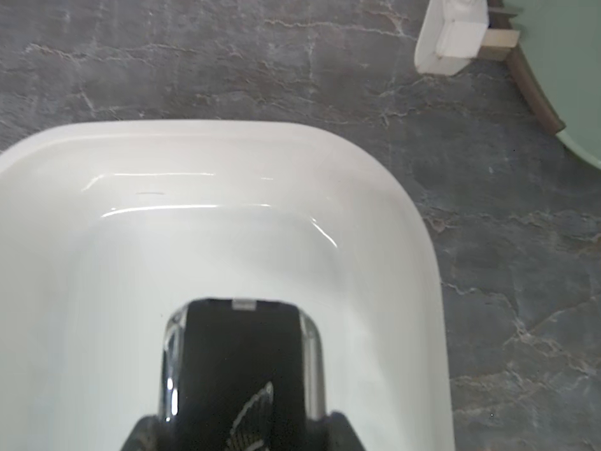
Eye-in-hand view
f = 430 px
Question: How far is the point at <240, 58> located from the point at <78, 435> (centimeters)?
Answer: Close to 17.8 cm.

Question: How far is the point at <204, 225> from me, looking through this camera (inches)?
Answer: Roughly 7.6 in from the viewpoint.

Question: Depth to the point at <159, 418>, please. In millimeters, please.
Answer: 89 mm or so.

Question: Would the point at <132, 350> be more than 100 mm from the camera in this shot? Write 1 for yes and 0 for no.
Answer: 1

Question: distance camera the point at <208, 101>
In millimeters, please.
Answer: Maybe 208 mm.

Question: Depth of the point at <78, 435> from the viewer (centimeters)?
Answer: It's about 17.9 cm away.

